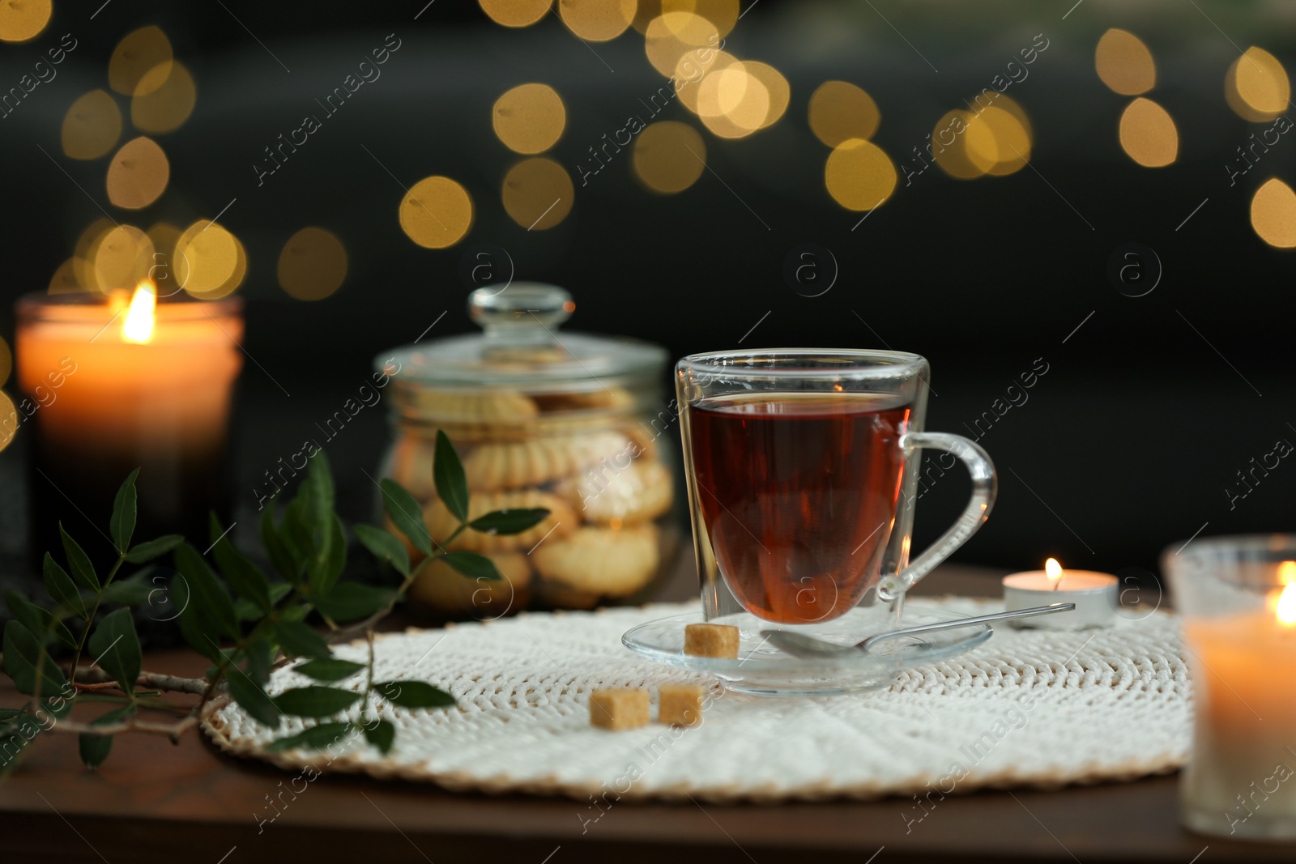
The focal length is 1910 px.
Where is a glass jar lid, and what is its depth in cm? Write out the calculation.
Location: (524, 347)
Edge pixels: (376, 358), (661, 347)
Size in pixels = √((661 - 376)² + (358 - 347)²) = 285 px
Physical size ≈ 12.7 cm
Distance = focal length × physical size / size in pixels = 1910 × 12.7 / 285 = 85.1 cm
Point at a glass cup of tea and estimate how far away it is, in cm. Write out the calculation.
Location: (813, 478)
Edge pixels: (684, 359), (917, 579)
Size in pixels = √((917 - 684)² + (579 - 359)²) = 320 px
Physical size ≈ 11.9 cm
Distance = focal length × physical size / size in pixels = 1910 × 11.9 / 320 = 71.0 cm
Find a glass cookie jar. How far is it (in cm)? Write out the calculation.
Location: (541, 455)
Edge pixels: (473, 291), (603, 602)
Size in pixels = √((603 - 473)² + (602 - 291)²) = 337 px
Physical size ≈ 14.8 cm
Distance = focal length × physical size / size in pixels = 1910 × 14.8 / 337 = 83.9 cm
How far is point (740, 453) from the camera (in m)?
0.71
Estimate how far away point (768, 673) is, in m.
0.67
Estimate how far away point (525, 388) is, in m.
0.83
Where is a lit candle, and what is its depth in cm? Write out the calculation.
Location: (125, 410)
Edge pixels: (96, 544), (142, 283)
Size in pixels = √((142 - 96)² + (544 - 283)²) = 265 px
Physical size ≈ 11.3 cm
Distance = focal length × physical size / size in pixels = 1910 × 11.3 / 265 = 81.4 cm
